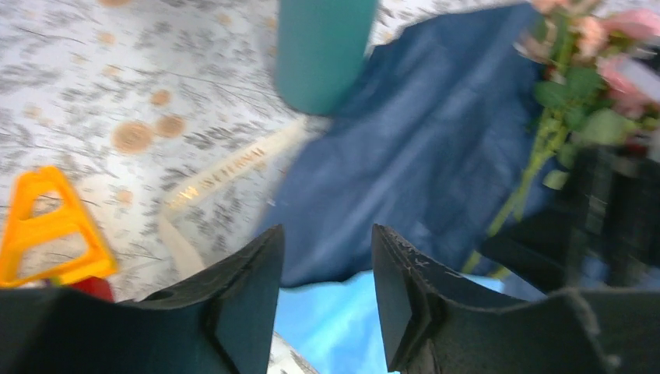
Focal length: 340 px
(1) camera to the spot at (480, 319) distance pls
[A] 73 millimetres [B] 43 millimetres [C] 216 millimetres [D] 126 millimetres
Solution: B
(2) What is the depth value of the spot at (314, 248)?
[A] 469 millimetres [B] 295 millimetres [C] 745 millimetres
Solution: B
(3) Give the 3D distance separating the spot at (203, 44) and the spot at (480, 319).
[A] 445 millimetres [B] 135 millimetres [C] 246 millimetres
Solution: A
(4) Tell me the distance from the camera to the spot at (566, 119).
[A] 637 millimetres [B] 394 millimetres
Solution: B
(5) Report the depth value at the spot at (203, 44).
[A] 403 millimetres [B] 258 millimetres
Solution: A
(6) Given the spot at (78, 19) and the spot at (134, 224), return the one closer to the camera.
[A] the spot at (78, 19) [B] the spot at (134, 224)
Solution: B
